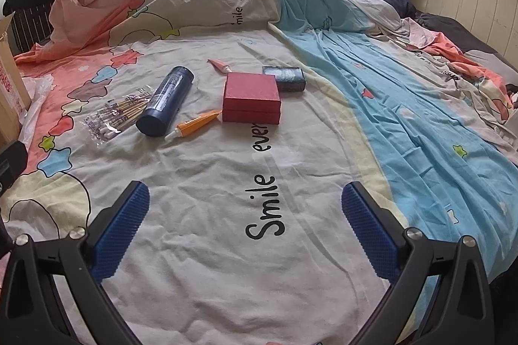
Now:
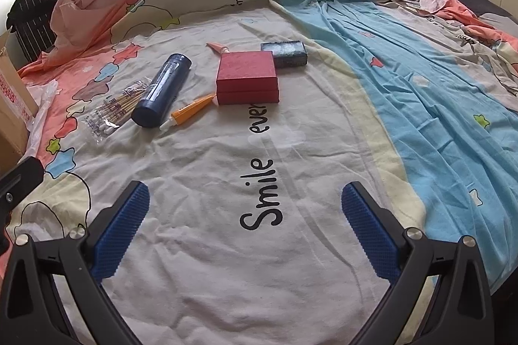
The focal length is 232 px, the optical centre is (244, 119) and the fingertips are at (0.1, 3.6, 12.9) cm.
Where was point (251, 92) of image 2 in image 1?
[255, 113]
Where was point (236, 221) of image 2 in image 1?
[241, 231]
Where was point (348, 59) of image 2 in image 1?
[342, 89]
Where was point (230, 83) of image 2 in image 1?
[237, 102]
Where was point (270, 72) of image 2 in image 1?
[274, 96]
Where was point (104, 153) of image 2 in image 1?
[103, 157]
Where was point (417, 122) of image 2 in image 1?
[402, 150]
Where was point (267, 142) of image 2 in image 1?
[269, 161]
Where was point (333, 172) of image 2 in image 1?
[328, 190]
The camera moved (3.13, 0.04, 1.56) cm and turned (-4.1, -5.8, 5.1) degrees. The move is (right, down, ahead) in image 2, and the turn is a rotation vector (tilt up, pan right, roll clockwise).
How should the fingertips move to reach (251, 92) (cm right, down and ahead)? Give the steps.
In image 1: (255, 113)
Lens distortion: small
Without the rotation = (255, 113) rotated by (4.1, 5.8, -5.1) degrees = (277, 94)
Disparity in x = 277 - 251 = 26 px
Pixels from centre = 277 - 244 = 33 px
Depth = (focal length × move right - pixels from centre × move ahead) / disparity = (232 × 3.13 - 33 × 1.56) / 26 = (726.16 - 51.48) / 26 = 674.68 / 26 = 25.9 cm
Right of the camera = (x - centre x) × depth / focal length = (251 - 244) × 25.9 / 232 = 0.8 cm
Down from the camera = (y - centre y) × depth / focal length = (92 - 119) × 25.9 / 232 = -3.0 cm
From the fingertips = (right, down, depth) - fingertips = (0.8, -3.0, 25.9) - (0.1, 3.6, 12.9) = (0.7, -6.6, 13.0) cm
Between the fingers? no
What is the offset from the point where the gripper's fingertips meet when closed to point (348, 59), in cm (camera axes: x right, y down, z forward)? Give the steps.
In image 1: (342, 89)
Lens distortion: too large to triangulate
Depth ≈ 30.1 cm
Right of the camera ≈ 14.8 cm
Down from the camera ≈ -8.6 cm
From the fingertips = (right, down, depth) - fingertips = (14.8, -8.6, 30.1) - (0.1, 3.6, 12.9) = (14.7, -12.2, 17.2) cm
Between the fingers? no
